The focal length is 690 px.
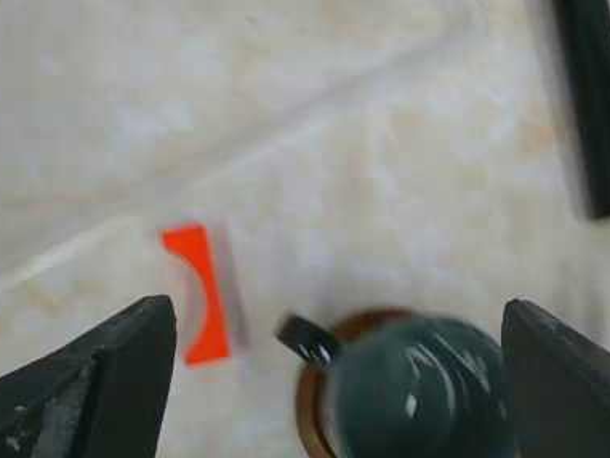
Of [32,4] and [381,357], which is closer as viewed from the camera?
[381,357]

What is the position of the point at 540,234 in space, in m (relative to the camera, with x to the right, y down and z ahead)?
(0.149, 0.004, 0.432)

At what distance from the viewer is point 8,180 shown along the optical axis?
1.319 feet

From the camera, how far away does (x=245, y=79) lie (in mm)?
428

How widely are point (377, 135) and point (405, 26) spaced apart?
0.077 meters

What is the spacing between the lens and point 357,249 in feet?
1.371

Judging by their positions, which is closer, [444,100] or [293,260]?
[293,260]

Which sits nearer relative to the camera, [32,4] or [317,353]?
[317,353]

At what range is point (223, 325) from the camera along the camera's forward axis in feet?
1.241

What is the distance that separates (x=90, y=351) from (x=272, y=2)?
0.367 meters

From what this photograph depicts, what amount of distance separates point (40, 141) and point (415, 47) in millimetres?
237

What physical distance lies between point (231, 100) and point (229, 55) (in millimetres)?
29

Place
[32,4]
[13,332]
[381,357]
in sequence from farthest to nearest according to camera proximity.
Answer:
[32,4] → [13,332] → [381,357]

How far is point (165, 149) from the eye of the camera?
41.5cm

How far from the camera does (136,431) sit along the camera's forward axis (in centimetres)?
12.3

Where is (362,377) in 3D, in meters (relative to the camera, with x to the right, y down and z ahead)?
(0.027, 0.068, 0.316)

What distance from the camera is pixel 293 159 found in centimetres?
42.3

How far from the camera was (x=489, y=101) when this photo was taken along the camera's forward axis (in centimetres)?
44.4

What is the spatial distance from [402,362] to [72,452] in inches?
9.74

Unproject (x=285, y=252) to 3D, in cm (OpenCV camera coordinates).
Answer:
(-1.1, 1.4, 41.3)

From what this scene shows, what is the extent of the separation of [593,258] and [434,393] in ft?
0.539

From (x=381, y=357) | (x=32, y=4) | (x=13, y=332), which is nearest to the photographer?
(x=381, y=357)

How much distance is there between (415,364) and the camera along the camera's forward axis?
33.1 cm
